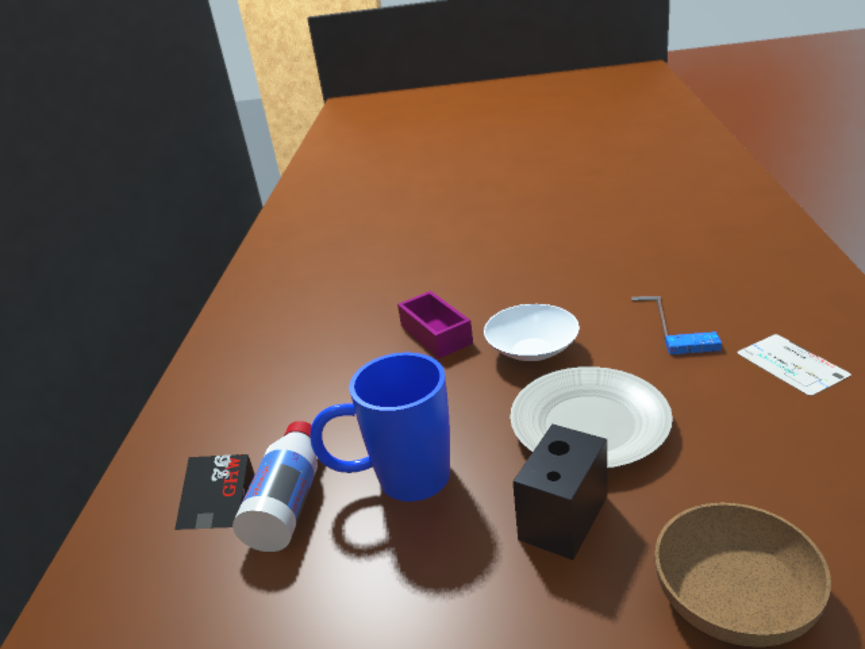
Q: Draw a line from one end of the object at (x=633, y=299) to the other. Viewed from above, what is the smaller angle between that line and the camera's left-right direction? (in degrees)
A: 81 deg
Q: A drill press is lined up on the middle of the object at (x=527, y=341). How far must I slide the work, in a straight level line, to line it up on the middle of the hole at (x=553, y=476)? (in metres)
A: 0.249 meters
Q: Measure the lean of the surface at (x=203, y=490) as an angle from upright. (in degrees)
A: 65 deg
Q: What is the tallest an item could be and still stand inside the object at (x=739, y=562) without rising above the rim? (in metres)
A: 0.025 meters
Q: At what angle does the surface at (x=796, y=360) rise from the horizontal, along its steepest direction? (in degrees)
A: 0 deg
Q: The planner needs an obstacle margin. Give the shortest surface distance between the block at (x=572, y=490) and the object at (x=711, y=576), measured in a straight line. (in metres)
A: 0.055 meters
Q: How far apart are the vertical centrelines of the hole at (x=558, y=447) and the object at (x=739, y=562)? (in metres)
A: 0.139 meters
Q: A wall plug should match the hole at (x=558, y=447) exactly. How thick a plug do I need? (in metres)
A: 0.016 meters
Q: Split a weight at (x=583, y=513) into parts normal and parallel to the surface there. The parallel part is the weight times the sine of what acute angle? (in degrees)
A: 90 deg
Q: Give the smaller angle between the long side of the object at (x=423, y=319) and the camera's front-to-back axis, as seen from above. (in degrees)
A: 26 deg
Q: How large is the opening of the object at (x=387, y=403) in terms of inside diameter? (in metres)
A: 0.069 meters
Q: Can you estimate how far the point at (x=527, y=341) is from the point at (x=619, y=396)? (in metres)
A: 0.135 meters
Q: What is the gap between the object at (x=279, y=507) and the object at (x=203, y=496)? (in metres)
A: 0.016 meters
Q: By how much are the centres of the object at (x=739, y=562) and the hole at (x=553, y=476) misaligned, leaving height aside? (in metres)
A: 0.129 meters
